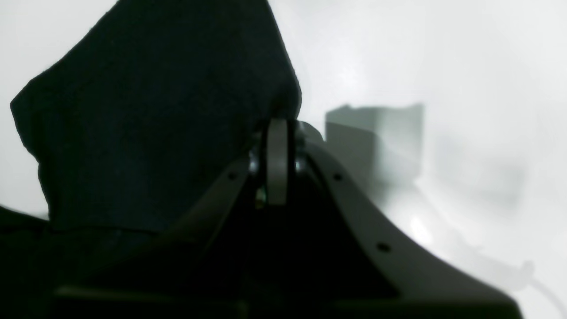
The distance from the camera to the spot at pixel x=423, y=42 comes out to 9.8 cm.
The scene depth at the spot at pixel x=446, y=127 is 10.3 cm.
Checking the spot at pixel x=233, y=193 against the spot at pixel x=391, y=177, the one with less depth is the spot at pixel x=233, y=193.
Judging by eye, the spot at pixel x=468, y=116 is 10.0 cm from the camera.
